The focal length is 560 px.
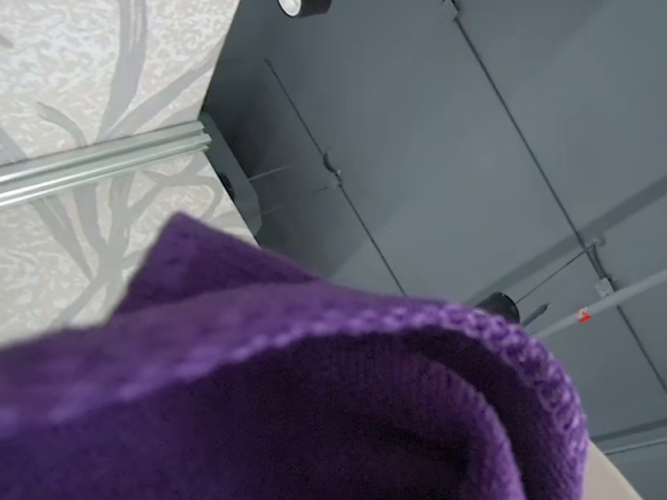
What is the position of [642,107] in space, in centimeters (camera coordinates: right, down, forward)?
(129.4, -56.9, 217.8)

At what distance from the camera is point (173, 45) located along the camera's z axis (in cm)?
72.9

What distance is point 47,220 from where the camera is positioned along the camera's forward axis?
2.605 feet

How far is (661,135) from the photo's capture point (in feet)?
7.006

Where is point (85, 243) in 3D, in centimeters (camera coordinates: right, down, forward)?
(-29.8, -0.1, 80.2)

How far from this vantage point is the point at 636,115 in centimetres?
220.5

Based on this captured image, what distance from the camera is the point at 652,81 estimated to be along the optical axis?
2.110 m

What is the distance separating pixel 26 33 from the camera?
61.8 centimetres

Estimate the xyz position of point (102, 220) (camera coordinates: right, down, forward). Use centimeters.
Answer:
(-28.3, -2.9, 82.1)

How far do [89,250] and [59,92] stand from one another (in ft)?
0.597

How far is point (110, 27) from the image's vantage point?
25.98 inches

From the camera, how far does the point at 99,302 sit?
0.780m

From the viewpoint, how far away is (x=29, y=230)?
0.783 metres
